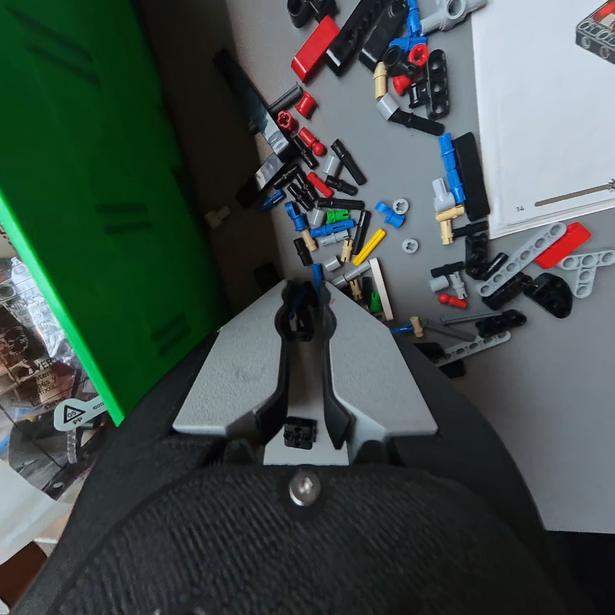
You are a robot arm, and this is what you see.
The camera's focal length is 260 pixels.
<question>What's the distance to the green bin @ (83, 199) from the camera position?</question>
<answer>Approximately 74 mm.</answer>
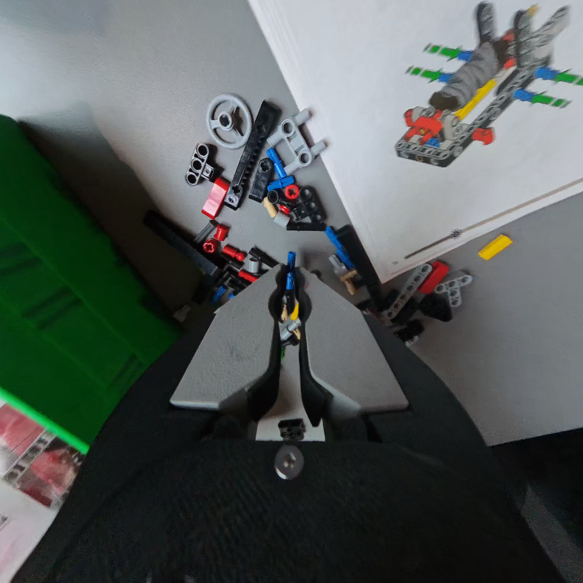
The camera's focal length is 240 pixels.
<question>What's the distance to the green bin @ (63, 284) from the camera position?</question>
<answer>Approximately 117 mm.</answer>
